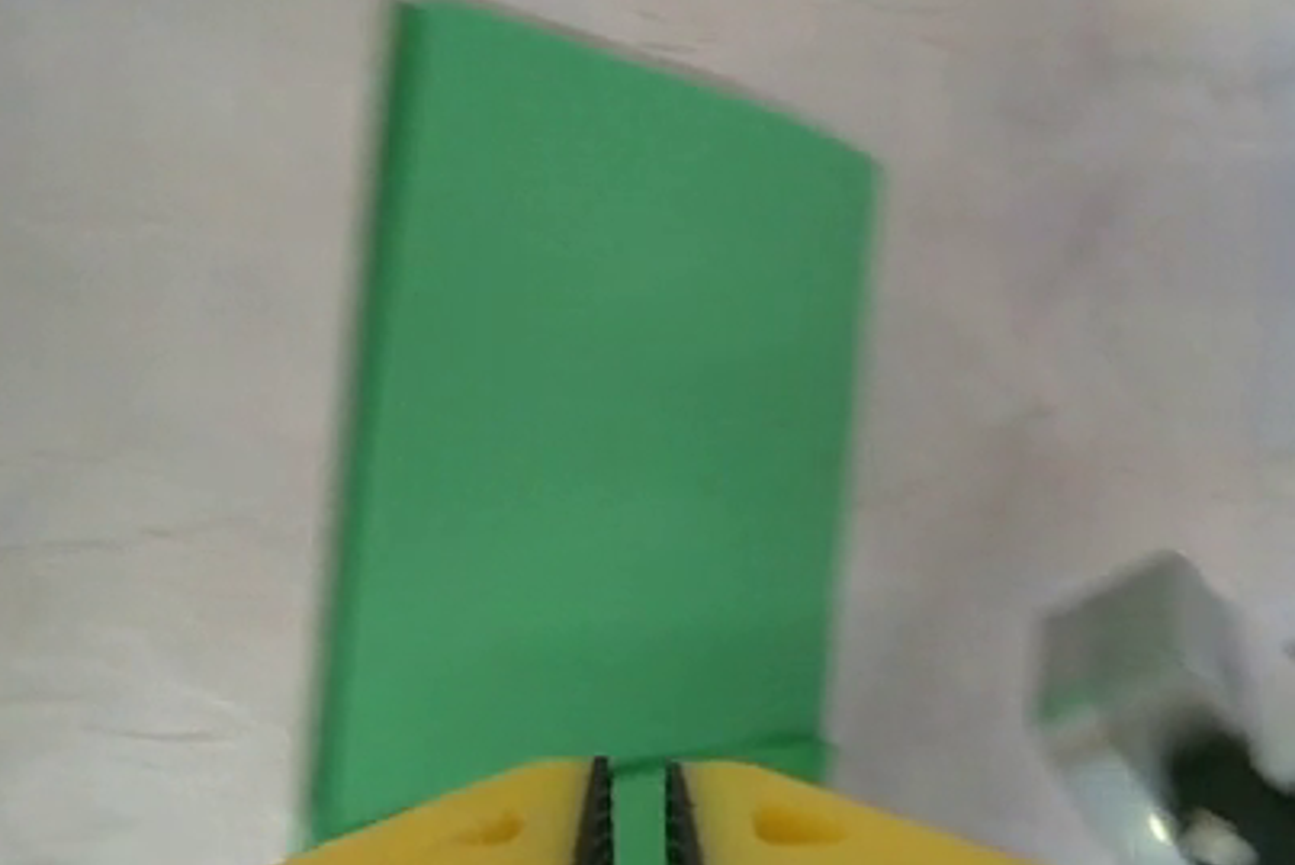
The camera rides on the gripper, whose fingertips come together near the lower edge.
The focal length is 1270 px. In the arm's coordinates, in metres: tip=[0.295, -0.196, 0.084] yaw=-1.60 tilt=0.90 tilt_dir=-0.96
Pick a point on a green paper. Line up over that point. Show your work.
Green paper: at (592, 519)
Where the gripper would land: (204, 679)
Offset right in the image: about 0.059 m
Offset up in the image: about 0.015 m
Image right, in the arm's axes = (cos(yaw), sin(yaw)) = (cos(-1.60), sin(-1.60)) = (-0.029, -1.000)
Image up, in the arm's axes = (-sin(yaw), cos(yaw)) = (1.000, -0.029)
Move = offset right * image right + offset up * image up = 0.059 * (-0.029, -1.000) + 0.015 * (1.000, -0.029) = (0.013, -0.059) m
Goal = tip + move = (0.295, -0.196) + (0.013, -0.059) = (0.308, -0.255) m
Distance to move = sqrt(0.013^2 + (-0.059)^2) = 0.060 m
Lined up before moving (within 0.02 m)? 0.060 >= 0.02, so no
